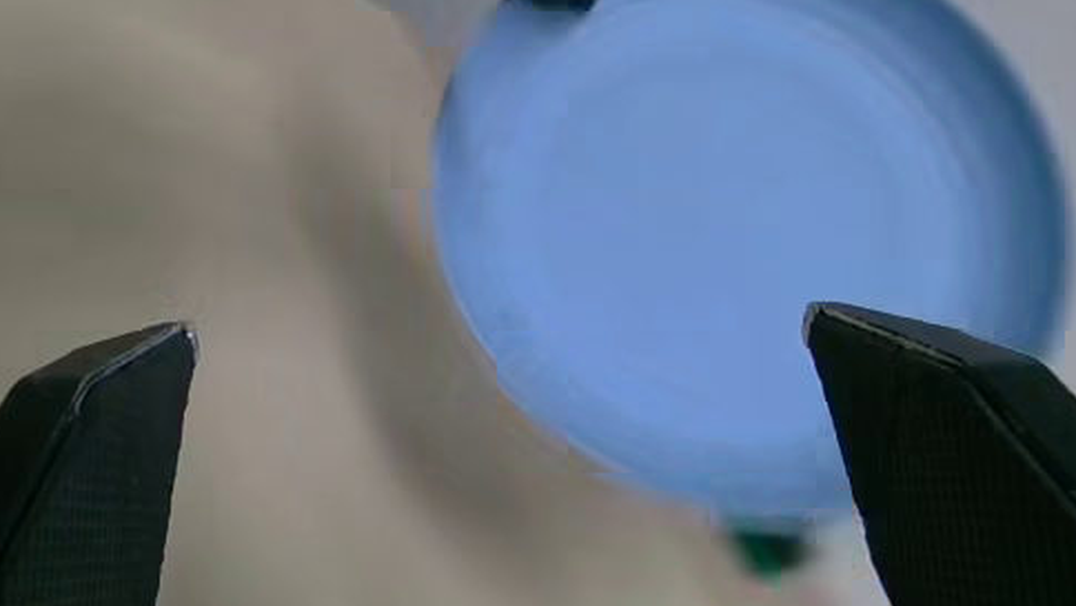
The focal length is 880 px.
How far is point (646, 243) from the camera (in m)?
0.311
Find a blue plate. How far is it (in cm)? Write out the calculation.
Pixel: (773, 129)
Edges: (504, 389), (972, 25)
Apparent size = √((972 - 504)² + (389 - 25)²) = 593 px
Actual size ≈ 20.1 cm
Distance from the camera = focal length · actual size / apparent size = 880 · 20.1 / 593 = 29.8 cm
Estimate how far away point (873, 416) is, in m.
0.087
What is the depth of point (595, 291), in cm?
30.9
